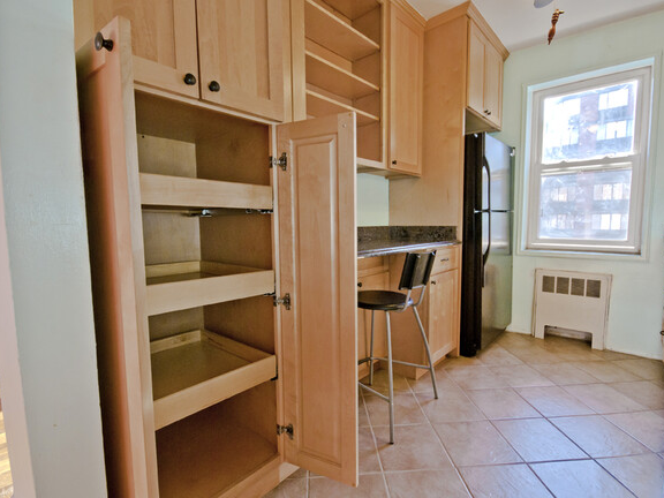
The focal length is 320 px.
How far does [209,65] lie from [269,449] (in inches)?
59.6

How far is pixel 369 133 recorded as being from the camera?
2.28 meters

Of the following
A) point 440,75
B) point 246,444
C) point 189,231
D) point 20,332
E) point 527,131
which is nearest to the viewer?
point 20,332

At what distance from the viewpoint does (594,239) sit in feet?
8.92

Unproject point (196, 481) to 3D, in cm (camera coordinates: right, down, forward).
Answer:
(-51, 88, 124)

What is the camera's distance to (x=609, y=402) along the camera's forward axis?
1.85 meters

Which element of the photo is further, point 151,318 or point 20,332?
point 151,318

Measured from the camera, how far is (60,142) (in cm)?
70

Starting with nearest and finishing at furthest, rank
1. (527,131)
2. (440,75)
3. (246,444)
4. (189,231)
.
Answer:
(246,444), (189,231), (440,75), (527,131)

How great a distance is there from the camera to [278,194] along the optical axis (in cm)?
127

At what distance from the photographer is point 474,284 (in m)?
2.42

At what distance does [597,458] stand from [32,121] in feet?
7.62

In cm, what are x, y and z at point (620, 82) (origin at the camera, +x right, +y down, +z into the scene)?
(235, -136, 252)

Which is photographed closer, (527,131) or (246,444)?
(246,444)

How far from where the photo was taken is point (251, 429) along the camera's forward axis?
151 cm

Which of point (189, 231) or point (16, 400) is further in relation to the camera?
point (189, 231)

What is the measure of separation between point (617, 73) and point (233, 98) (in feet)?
10.3

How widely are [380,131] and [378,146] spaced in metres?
0.10

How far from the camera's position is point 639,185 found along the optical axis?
2.49m

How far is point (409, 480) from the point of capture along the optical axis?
53.3 inches

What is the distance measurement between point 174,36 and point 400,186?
2.05 metres

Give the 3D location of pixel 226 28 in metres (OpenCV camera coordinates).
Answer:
(-0.36, -0.77, 1.13)

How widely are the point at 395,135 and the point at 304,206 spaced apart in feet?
4.51
